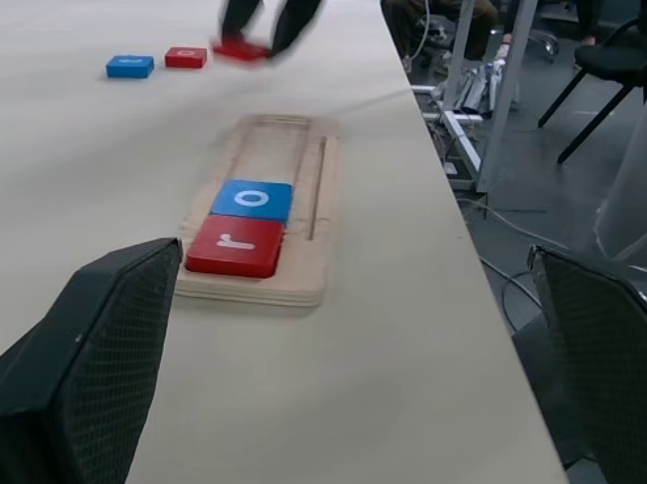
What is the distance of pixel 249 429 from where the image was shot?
0.132 m

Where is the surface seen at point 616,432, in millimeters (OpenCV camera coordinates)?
(43, 28, 76)

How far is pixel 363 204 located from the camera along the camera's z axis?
0.239 m

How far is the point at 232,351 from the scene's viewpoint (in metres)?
0.159

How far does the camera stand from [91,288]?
71mm

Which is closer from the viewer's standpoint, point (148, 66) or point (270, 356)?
point (270, 356)

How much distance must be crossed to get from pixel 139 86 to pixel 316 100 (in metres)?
0.125

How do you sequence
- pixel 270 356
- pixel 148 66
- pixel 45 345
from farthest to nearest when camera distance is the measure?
pixel 148 66 → pixel 270 356 → pixel 45 345

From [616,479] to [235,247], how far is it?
13.5cm

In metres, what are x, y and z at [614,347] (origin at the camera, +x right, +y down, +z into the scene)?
(0.042, 0.015, 0.075)

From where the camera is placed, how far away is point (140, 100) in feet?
1.091

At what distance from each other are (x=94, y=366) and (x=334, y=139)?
0.232 metres

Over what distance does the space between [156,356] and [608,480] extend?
7.5 cm

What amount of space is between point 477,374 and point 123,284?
11.6 cm

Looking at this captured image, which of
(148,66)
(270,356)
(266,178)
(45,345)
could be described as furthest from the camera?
(148,66)

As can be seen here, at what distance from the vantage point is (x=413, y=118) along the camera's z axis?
333 mm

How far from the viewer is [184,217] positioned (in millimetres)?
219

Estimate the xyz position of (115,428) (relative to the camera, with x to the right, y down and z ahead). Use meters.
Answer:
(-0.028, 0.025, 0.070)

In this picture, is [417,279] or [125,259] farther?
[417,279]

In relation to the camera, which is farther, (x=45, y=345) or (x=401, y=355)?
(x=401, y=355)

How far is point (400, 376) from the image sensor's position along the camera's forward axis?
0.154 meters

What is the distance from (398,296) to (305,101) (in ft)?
0.649

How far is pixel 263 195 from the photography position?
0.216 metres
